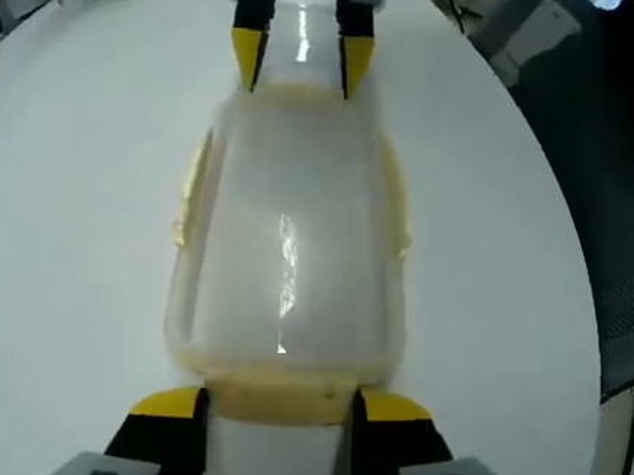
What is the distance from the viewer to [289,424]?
114 mm

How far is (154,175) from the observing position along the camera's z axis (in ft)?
0.559

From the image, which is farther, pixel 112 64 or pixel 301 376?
pixel 112 64

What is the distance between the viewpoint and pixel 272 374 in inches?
4.63

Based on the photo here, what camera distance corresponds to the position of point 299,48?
247 millimetres

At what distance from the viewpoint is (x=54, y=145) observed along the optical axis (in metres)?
0.181

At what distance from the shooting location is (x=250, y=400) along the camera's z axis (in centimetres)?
10.9

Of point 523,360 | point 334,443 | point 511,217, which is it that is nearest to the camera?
point 334,443

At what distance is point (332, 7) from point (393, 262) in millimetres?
338

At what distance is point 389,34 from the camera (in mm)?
282

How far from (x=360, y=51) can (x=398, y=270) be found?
0.451ft

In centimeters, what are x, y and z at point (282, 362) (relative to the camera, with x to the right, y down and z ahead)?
(-1.5, 5.5, 12.7)

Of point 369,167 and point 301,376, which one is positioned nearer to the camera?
point 301,376

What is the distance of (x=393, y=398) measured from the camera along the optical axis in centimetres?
9.6

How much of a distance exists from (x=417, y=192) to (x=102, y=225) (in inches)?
7.60

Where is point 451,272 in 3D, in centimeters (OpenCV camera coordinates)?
(7.5, 1.8, 15.7)

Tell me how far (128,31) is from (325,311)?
41.7 centimetres

